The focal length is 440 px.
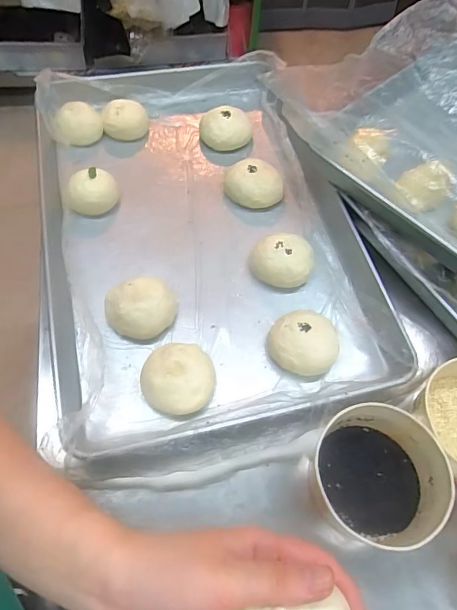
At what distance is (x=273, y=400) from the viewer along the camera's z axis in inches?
19.04

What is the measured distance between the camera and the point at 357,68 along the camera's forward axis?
67.7 cm

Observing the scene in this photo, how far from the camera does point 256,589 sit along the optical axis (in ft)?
0.723

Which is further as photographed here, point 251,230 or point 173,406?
point 251,230

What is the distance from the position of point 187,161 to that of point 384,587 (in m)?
0.617

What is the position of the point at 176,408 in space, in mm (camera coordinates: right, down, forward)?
(-56, 112, 481)

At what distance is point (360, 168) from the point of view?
588 mm

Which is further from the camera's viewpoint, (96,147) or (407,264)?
(96,147)

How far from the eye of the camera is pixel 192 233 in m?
0.638

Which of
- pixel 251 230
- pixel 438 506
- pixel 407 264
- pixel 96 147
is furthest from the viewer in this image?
pixel 96 147

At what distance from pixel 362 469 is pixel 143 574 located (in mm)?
321

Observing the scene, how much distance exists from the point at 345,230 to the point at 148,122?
0.368 m

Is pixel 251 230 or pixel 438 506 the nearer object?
pixel 438 506

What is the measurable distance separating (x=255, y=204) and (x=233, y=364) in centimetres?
25.8

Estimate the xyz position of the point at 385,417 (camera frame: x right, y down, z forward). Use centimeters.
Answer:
(16.9, 12.2, 47.5)

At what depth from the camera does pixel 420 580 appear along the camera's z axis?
0.441 metres

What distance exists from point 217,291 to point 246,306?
46 mm

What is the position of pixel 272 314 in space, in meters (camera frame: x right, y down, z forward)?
(0.059, 0.013, 0.583)

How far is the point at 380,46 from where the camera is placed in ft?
2.359

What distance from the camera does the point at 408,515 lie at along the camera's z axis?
458 mm

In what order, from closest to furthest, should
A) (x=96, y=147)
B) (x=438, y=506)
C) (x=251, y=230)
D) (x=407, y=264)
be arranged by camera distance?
1. (x=438, y=506)
2. (x=407, y=264)
3. (x=251, y=230)
4. (x=96, y=147)

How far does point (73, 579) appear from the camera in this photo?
236mm

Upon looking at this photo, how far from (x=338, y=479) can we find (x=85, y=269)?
40.6 centimetres
